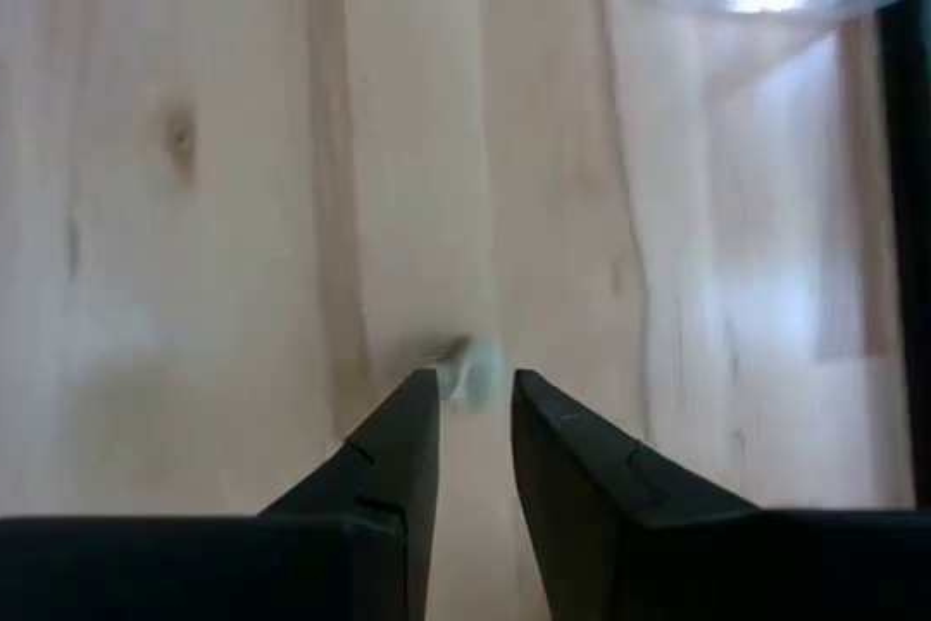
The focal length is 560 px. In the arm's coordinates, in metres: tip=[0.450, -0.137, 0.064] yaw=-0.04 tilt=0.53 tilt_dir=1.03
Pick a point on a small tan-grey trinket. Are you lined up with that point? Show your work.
Small tan-grey trinket: pixel (473, 373)
Where the gripper would land: (410, 387)
Error right in the image ≈ 0.014 m
Error up in the image ≈ 0.005 m
Image right, in the arm's axes = (cos(yaw), sin(yaw)) = (cos(-0.04), sin(-0.04)) = (0.999, -0.040)
Image up, in the arm's axes = (-sin(yaw), cos(yaw)) = (0.040, 0.999)
Move = error right · image right + error up · image up = 0.014 · (0.999, -0.040) + 0.005 · (0.040, 0.999) = (0.014, 0.004) m
Target = tip + move = (0.450, -0.137) + (0.014, 0.004) = (0.464, -0.133) m
Distance to move = √(0.014² + 0.004²) = 0.015 m
Lined up (within 0.02 m)? 0.015 < 0.02, so yes
